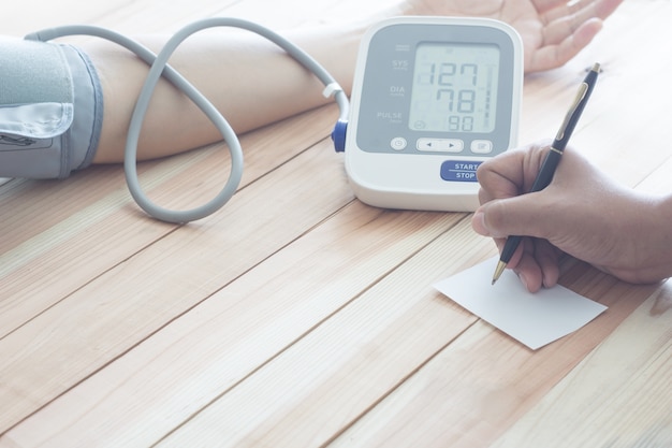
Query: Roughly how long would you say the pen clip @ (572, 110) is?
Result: Roughly 0.036 metres.
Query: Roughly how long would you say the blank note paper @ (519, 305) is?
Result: Roughly 0.090 metres.
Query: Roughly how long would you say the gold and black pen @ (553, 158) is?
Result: Roughly 0.140 metres.
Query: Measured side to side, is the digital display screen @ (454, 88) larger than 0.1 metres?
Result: no
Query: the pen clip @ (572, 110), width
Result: Something like 0.004 metres.
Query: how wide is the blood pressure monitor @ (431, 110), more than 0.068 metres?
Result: yes
